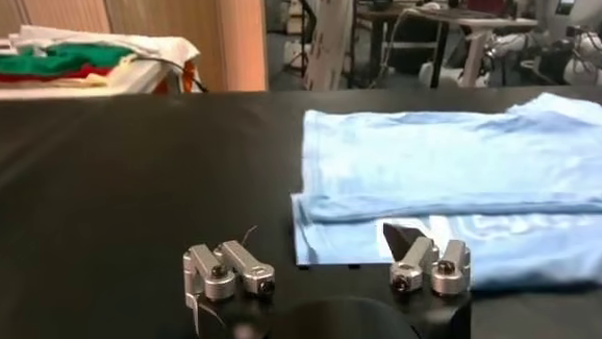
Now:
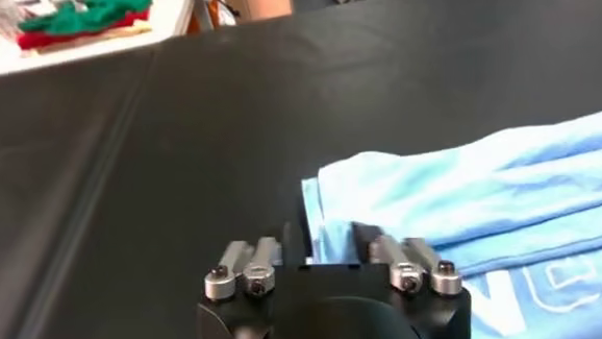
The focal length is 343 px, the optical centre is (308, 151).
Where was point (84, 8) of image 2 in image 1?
[43, 55]
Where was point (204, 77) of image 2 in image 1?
[137, 131]
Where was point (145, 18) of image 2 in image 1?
[104, 74]
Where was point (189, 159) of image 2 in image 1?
[75, 207]
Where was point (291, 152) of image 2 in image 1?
[195, 214]
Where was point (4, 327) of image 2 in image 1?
out of view
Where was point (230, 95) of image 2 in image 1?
[156, 150]
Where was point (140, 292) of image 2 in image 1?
out of view
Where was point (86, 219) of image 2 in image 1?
out of view
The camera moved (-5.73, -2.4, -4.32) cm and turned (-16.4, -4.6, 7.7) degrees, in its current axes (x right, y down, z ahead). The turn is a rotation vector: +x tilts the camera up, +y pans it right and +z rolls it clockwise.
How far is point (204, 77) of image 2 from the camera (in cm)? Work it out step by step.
In image 1: (137, 131)
Lens distortion: small
Corrected for the turn = (137, 131) rotated by (16.4, 4.6, -7.7) degrees = (155, 53)
Parallax in x = 155 - 204 = -49 px
Pixels from centre = 155 - 308 = -153 px
Depth = (focal length · move right - pixels from centre · move ahead) / parallax = (343 · (-5.73) - (-153) · (-4.32)) / (-49) = (-1965.39 - 660.96) / (-49) = -2626.35 / (-49) = 53.6 cm
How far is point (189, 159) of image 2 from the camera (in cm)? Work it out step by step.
In image 1: (75, 207)
Lens distortion: small
Corrected for the turn = (75, 207) rotated by (16.4, 4.6, -7.7) degrees = (119, 135)
Parallax in x = 119 - 189 = -70 px
Pixels from centre = 119 - 308 = -189 px
Depth = (focal length · move right - pixels from centre · move ahead) / parallax = (343 · (-5.73) - (-189) · (-4.32)) / (-70) = (-1965.39 - 816.48) / (-70) = -2781.87 / (-70) = 39.7 cm
